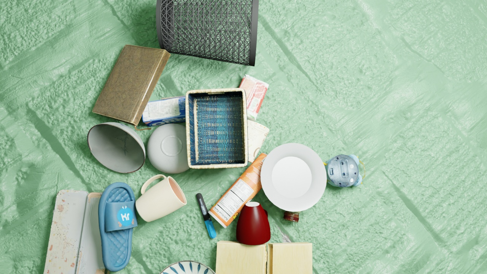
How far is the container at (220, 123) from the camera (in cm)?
85.0
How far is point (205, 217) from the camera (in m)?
0.90
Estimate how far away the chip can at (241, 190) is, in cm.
90.8
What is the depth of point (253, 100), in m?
0.95
